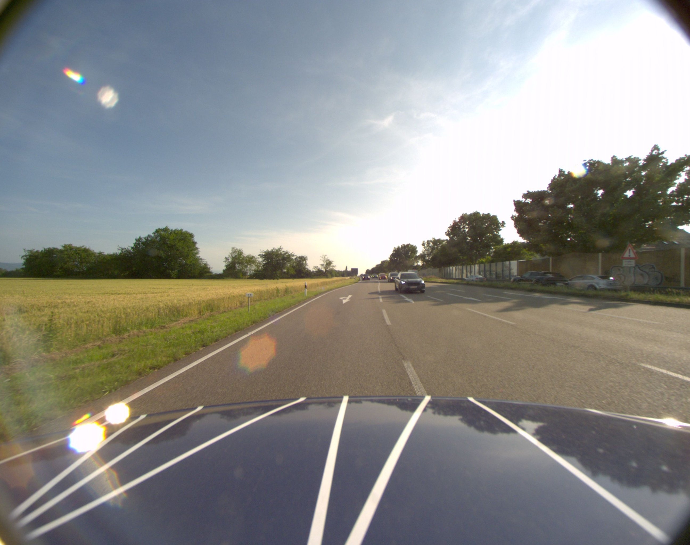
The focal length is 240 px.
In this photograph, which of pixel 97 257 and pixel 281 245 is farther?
pixel 97 257

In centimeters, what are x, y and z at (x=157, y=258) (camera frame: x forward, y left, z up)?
(6625, 5151, 454)

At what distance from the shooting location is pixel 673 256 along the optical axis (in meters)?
18.4

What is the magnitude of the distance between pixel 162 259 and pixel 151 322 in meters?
74.5

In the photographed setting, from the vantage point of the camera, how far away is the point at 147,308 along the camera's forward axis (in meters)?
8.63

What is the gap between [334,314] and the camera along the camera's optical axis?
989 cm

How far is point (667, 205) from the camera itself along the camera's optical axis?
21708mm

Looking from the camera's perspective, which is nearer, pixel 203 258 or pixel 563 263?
pixel 563 263

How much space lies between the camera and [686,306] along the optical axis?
30.0 feet

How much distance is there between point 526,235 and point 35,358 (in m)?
43.0

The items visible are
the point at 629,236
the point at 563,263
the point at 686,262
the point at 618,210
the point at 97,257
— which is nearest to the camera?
the point at 686,262

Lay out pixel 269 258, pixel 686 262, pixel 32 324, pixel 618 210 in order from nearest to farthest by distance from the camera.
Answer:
pixel 32 324, pixel 686 262, pixel 618 210, pixel 269 258

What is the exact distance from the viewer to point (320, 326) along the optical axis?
7707mm

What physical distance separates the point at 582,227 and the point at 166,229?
91.1m

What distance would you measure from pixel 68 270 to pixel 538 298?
11564 centimetres

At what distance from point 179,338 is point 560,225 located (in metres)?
37.3

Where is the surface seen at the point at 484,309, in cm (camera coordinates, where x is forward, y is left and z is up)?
(1045, -594, -149)

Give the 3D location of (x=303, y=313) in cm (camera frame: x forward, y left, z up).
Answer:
(1056, 185, -165)

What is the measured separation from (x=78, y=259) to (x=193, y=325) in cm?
10567

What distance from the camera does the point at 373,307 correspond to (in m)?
11.8

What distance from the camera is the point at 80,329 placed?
5.58m

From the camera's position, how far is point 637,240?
1044 inches

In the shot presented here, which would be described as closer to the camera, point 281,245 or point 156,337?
point 156,337
